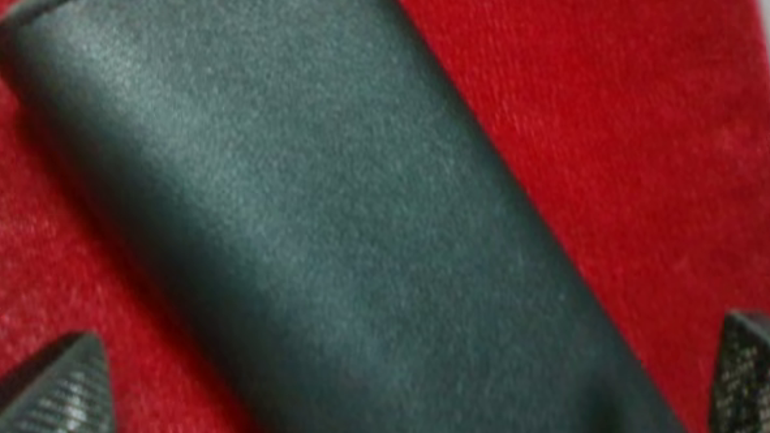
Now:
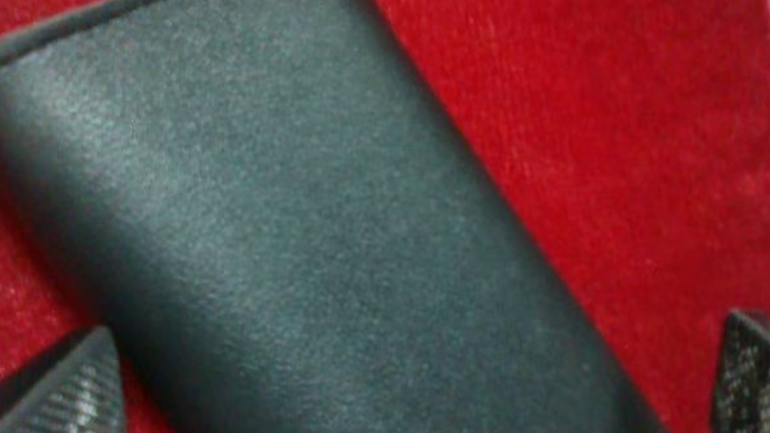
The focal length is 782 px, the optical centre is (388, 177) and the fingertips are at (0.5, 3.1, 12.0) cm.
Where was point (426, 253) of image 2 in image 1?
[419, 190]
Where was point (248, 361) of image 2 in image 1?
[260, 282]
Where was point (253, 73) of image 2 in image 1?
[264, 24]
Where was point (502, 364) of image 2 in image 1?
[485, 291]
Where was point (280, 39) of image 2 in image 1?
out of view
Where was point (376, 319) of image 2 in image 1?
[373, 248]
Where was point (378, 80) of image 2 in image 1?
[377, 32]
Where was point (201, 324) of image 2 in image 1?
[219, 246]
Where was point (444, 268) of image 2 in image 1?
[436, 203]
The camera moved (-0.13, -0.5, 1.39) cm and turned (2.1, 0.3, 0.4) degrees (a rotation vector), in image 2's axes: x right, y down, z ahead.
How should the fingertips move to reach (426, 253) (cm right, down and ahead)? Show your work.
Match in image 1: (419, 190)
Lens distortion: small
With the camera's turn undone = (419, 190) rotated by (-2.1, -0.3, -0.4) degrees = (415, 218)
Disparity in y = 218 − 253 = -35 px
Pixels from centre = 218 − 177 = 41 px
Depth = (focal length × move down − pixels from centre × move ahead) ÷ disparity = (782 × (-0.5) − 41 × 1.39) ÷ (-35) = (-391 − 56.99) ÷ (-35) = -447.99 ÷ (-35) = 12.8 cm
Right of the camera = (x − centre x) × depth ÷ focal length = (426 − 388) × 12.8 ÷ 782 = 0.6 cm
Down from the camera = (y − centre y) × depth ÷ focal length = (253 − 177) × 12.8 ÷ 782 = 1.2 cm
From the fingertips = (right, down, depth) − fingertips = (0.6, 1.2, 12.8) − (0.5, 3.1, 12.0) = (0.1, -1.9, 0.8) cm
Would closing now pinch that exact spot? maybe
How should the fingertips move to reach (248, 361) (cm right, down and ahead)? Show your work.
Match in image 1: (260, 282)
Lens distortion: small
With the camera's turn undone = (260, 282) rotated by (-2.1, -0.3, -0.4) degrees = (256, 312)
Disparity in y = 312 − 361 = -49 px
Pixels from centre = 312 − 177 = 135 px
Depth = (focal length × move down − pixels from centre × move ahead) ÷ disparity = (782 × (-0.5) − 135 × 1.39) ÷ (-49) = (-391 − 187.65) ÷ (-49) = -578.65 ÷ (-49) = 11.8 cm
Right of the camera = (x − centre x) × depth ÷ focal length = (248 − 388) × 11.8 ÷ 782 = -2.1 cm
Down from the camera = (y − centre y) × depth ÷ focal length = (361 − 177) × 11.8 ÷ 782 = 2.8 cm
From the fingertips = (right, down, depth) − fingertips = (-2.1, 2.8, 11.8) − (0.5, 3.1, 12.0) = (-2.6, -0.3, -0.2) cm
Would closing now pinch that exact spot? maybe
